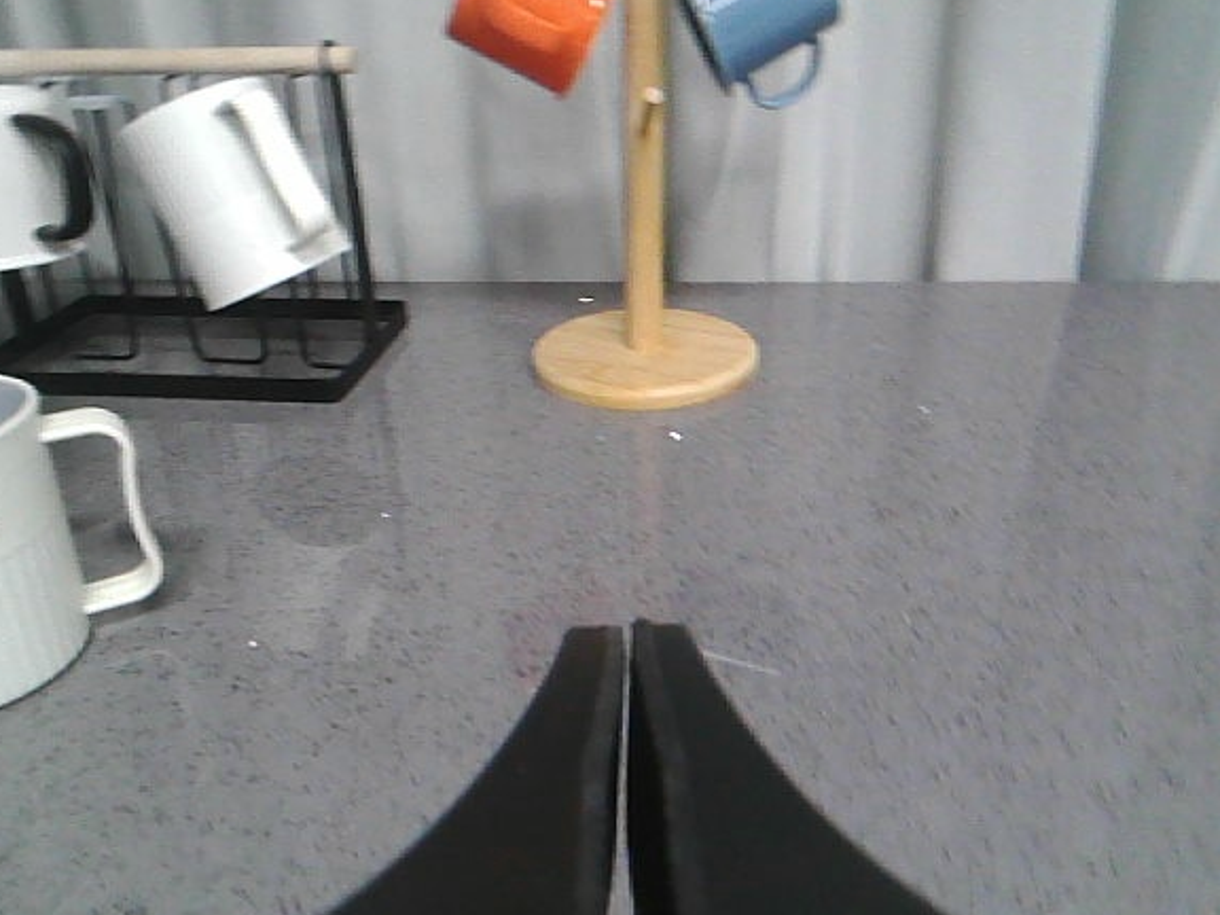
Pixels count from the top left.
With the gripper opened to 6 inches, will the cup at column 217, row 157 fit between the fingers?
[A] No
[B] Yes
[B]

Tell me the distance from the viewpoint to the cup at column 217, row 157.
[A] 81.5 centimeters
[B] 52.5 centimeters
[B]

